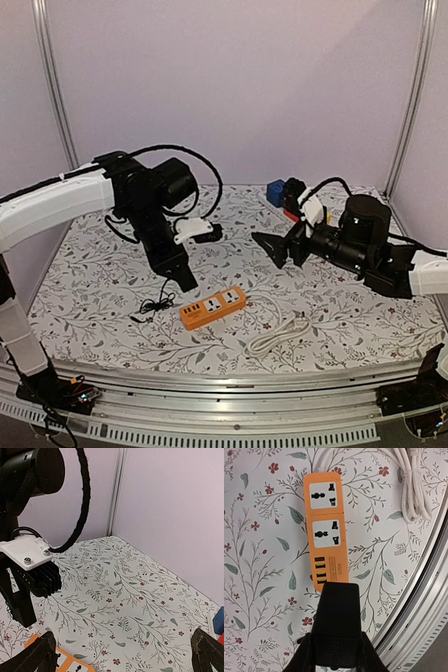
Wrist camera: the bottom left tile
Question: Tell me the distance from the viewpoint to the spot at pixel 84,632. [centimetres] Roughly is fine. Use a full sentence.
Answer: The range from the camera to the spot at pixel 84,632 is 37 centimetres.

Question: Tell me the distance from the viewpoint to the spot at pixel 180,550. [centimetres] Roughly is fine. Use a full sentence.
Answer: The range from the camera to the spot at pixel 180,550 is 59 centimetres.

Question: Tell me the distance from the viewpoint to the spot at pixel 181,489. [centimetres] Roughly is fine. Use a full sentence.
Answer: The range from the camera to the spot at pixel 181,489 is 52 centimetres.

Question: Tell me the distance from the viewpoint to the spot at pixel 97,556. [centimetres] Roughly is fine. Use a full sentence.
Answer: The range from the camera to the spot at pixel 97,556 is 68 centimetres.

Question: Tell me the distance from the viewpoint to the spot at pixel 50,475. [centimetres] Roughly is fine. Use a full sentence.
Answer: The range from the camera to the spot at pixel 50,475 is 13 centimetres.

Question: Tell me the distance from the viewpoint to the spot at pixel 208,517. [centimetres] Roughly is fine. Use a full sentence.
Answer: The range from the camera to the spot at pixel 208,517 is 47 centimetres.

